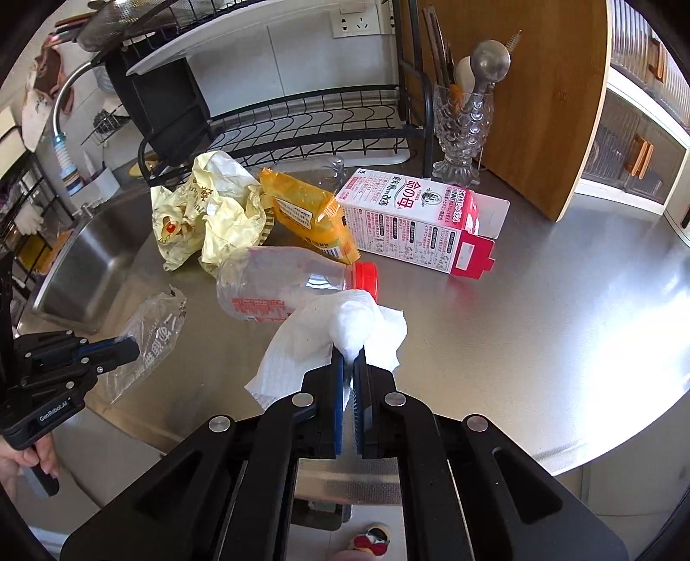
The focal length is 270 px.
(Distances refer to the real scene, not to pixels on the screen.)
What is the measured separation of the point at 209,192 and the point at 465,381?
277 mm

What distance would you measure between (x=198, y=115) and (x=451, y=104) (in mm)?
477

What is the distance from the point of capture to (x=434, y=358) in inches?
7.37

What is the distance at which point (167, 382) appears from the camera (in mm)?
197

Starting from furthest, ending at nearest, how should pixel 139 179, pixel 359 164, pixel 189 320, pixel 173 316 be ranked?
pixel 139 179, pixel 359 164, pixel 189 320, pixel 173 316

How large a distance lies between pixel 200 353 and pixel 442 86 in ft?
1.226

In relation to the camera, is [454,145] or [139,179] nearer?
[454,145]

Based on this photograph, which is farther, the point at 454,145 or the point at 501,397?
the point at 454,145

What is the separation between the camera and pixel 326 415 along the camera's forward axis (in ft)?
0.239

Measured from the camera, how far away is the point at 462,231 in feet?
0.596

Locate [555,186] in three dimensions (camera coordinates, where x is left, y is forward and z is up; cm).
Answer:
(-24.6, 22.1, 11.4)

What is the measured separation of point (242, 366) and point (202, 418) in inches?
2.35

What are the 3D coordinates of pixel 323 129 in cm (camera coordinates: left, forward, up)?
(3.3, 36.4, 24.1)

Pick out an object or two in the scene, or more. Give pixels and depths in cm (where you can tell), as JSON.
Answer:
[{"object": "glass utensil holder", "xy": [461, 125]}, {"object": "white paper towel", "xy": [340, 337], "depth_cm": 10.6}, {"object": "pink-and-white carton", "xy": [413, 220], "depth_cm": 19.6}, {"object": "red cap", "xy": [367, 278], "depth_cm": 19.3}, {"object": "wooden board", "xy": [551, 99]}, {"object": "orange packet", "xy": [306, 212], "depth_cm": 19.9}]

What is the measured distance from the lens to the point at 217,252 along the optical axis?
0.212 meters

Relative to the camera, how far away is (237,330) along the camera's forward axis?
0.223 metres

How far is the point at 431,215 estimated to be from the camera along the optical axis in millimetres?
192

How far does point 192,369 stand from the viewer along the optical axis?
204 mm
